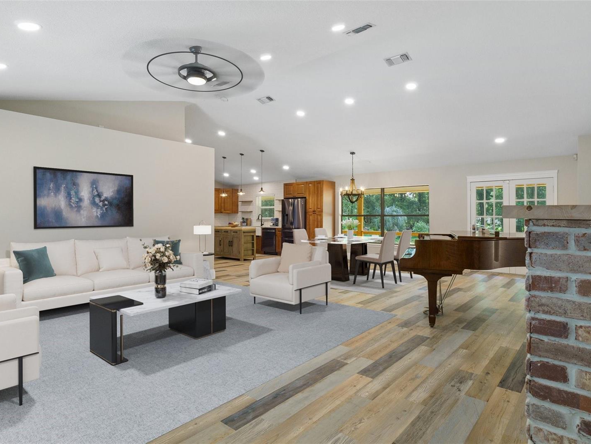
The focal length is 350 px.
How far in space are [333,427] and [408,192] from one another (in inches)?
296

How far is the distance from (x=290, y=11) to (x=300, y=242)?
3.54m

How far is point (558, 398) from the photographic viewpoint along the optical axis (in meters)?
1.07

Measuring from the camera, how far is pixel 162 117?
6420mm

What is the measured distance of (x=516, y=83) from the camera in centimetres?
446

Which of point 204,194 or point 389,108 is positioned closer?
point 389,108

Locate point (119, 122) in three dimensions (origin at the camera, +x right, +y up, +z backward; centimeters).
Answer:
(-295, 166, -591)

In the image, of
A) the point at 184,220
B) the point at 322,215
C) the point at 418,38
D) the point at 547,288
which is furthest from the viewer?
the point at 322,215

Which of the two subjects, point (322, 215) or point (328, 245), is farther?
point (322, 215)

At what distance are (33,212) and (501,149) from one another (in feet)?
25.2

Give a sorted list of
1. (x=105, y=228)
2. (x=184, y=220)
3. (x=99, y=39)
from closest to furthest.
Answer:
(x=99, y=39) < (x=105, y=228) < (x=184, y=220)

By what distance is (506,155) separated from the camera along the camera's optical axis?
6.82 metres

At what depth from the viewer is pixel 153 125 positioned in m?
6.32

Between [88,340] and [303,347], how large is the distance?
2.05 meters

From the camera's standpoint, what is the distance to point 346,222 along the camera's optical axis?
747 centimetres

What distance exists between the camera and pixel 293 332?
3.59 m

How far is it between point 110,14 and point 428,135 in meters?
5.31

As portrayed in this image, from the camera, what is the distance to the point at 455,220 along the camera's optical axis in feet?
25.2

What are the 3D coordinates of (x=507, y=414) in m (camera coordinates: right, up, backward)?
(1.26, -1.14, -2.09)

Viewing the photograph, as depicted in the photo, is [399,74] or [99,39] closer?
[99,39]

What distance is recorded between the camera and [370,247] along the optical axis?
875cm

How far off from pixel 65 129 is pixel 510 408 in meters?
5.93

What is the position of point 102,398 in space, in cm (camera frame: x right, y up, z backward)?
(-124, -113, -227)
